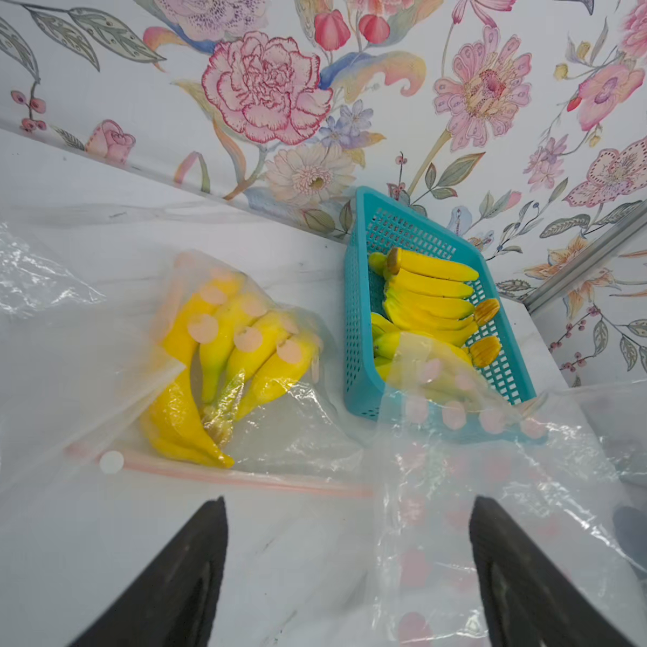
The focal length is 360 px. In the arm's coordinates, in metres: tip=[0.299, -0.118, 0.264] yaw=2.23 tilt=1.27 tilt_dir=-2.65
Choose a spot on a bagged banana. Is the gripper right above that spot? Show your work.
Bagged banana: at (246, 412)
Spot straight below the gripper: (176, 622)
Offset right in the picture ~ 0.007 m
Offset up in the picture ~ 0.129 m
Picture right, in the arm's axes = (cos(yaw), sin(yaw)) = (cos(2.23), sin(2.23)) = (-0.612, 0.790)
Picture up, in the arm's axes = (-sin(yaw), cos(yaw)) = (-0.790, -0.612)
Move = offset right * picture right + offset up * picture up = 0.007 * (-0.612, 0.790) + 0.129 * (-0.790, -0.612) = (-0.106, -0.073) m
Target = tip + move = (0.299, -0.118) + (-0.106, -0.073) = (0.193, -0.191) m
Length of the move = sqrt((-0.106)**2 + (-0.073)**2) = 0.129 m
Lined up (within 0.02 m)? 0.129 >= 0.02, so no
